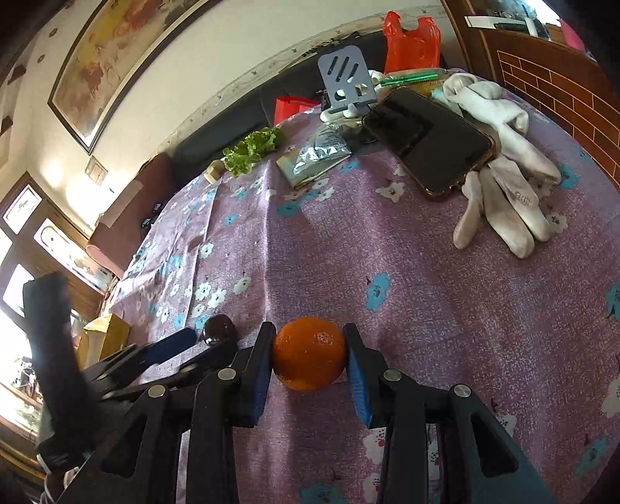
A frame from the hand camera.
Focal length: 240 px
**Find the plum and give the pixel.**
x=219, y=328

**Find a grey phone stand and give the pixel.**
x=346, y=79

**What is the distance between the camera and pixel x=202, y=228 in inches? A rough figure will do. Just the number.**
14

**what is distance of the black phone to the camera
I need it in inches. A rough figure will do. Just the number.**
6

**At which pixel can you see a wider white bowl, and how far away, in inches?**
Not visible

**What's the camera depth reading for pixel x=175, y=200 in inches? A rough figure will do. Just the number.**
24

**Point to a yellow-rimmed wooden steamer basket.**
Not in view

